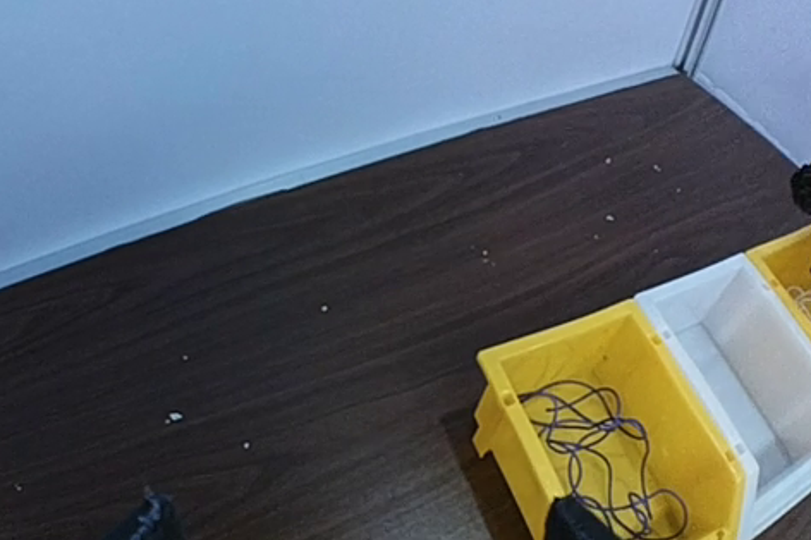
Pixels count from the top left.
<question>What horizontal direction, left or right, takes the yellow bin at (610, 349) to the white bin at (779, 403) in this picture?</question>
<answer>right</answer>
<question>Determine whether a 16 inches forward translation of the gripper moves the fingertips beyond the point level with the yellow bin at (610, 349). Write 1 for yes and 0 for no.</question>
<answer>1</answer>
